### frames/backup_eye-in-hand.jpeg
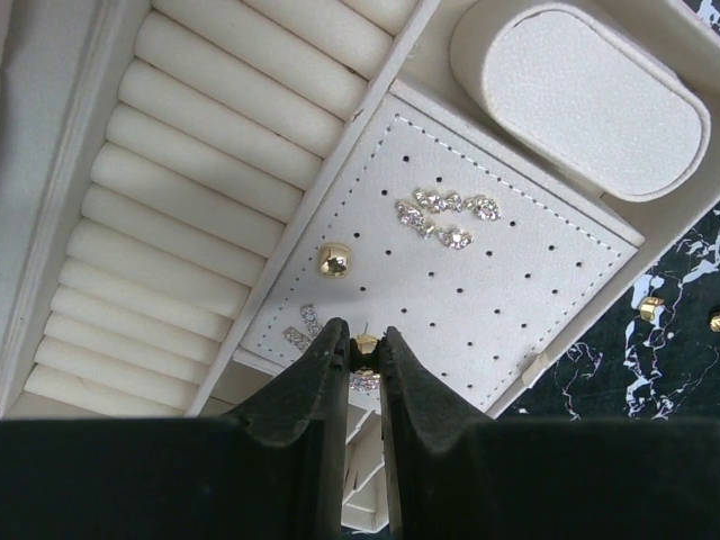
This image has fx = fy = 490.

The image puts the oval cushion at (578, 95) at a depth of 12cm.
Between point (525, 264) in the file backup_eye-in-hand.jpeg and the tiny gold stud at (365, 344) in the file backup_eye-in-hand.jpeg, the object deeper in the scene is point (525, 264) in the file backup_eye-in-hand.jpeg.
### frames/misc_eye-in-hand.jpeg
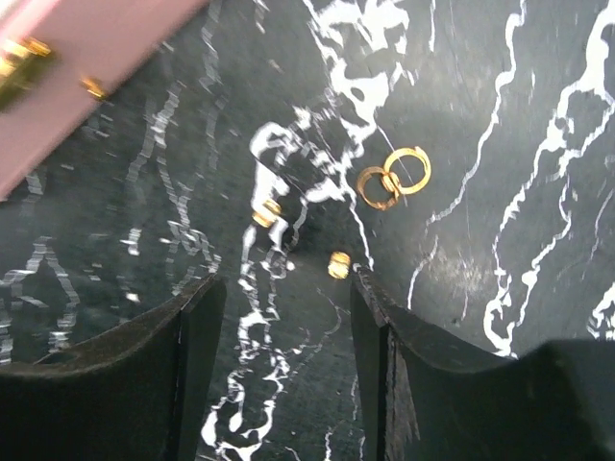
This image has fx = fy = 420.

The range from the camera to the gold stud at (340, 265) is 22cm.
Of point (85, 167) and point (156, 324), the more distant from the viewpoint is point (85, 167).
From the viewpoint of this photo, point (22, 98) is 17cm away.
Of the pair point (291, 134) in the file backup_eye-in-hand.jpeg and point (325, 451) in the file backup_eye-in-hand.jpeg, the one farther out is point (291, 134) in the file backup_eye-in-hand.jpeg.
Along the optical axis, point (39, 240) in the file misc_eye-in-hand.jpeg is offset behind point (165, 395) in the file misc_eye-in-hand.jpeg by 16cm.
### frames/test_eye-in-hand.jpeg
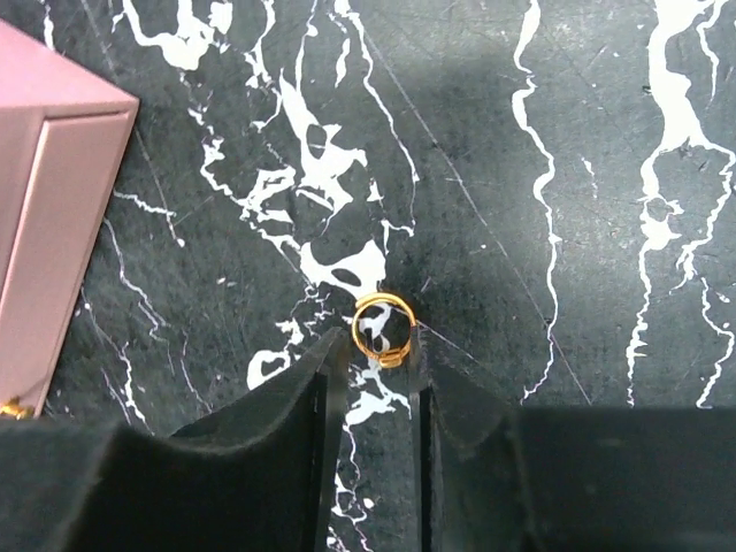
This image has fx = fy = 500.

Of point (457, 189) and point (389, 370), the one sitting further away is point (389, 370).
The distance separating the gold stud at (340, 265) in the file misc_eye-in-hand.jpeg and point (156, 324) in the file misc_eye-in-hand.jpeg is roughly 14cm.
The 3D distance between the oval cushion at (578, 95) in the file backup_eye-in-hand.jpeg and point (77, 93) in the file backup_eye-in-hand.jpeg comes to 13cm.
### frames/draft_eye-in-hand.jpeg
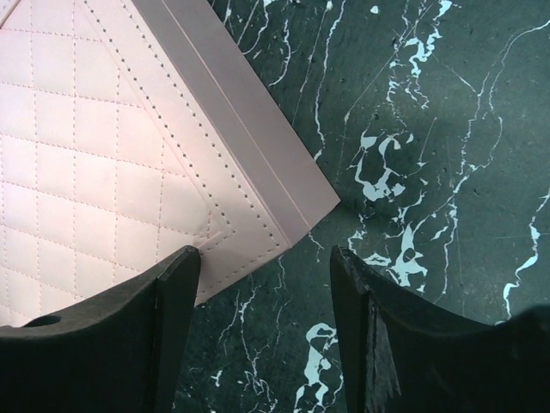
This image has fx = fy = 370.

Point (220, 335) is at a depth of 29cm.
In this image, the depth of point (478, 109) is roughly 20cm.
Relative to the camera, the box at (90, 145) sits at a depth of 16cm.
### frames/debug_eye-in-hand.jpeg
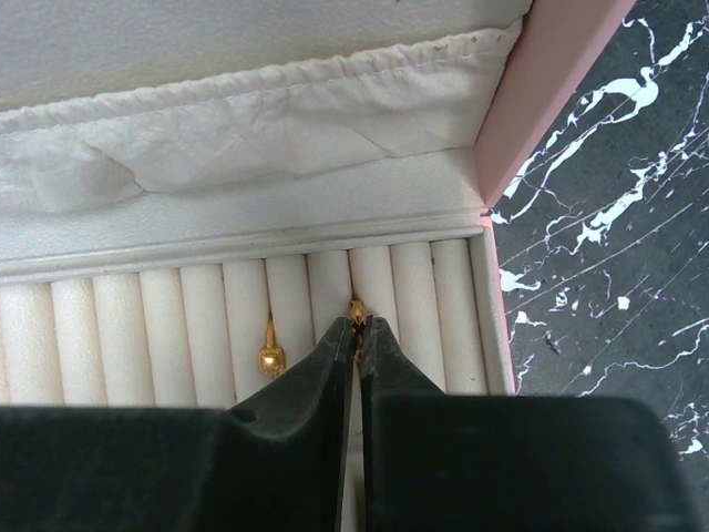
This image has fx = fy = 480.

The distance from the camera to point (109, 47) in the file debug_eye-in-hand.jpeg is 9cm.
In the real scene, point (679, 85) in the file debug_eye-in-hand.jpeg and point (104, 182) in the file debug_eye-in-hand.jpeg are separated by 25cm, point to point.
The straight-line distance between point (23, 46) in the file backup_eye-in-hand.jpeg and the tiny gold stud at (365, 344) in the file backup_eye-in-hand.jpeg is 11cm.
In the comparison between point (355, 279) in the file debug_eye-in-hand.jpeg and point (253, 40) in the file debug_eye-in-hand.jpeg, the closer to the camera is point (253, 40) in the file debug_eye-in-hand.jpeg.
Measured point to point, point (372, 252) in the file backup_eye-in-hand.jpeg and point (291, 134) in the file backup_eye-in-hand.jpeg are 4cm apart.
